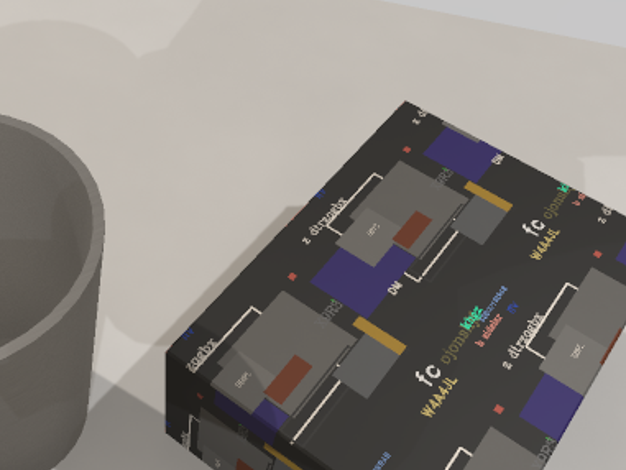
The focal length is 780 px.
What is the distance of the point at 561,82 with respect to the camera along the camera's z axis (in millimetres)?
415

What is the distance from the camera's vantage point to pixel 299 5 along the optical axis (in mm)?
426

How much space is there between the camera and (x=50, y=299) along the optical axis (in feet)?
0.833

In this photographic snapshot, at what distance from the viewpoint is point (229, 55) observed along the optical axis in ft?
1.294

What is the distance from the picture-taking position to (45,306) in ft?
0.847

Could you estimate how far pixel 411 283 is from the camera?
249 millimetres

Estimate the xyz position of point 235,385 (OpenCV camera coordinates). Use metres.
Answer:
(-0.022, 0.042, 0.218)

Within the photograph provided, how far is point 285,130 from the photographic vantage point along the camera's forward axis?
36.7 cm

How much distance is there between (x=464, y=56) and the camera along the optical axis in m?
0.417

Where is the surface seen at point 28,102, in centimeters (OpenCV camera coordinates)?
(-13.2, -6.2, 35.5)
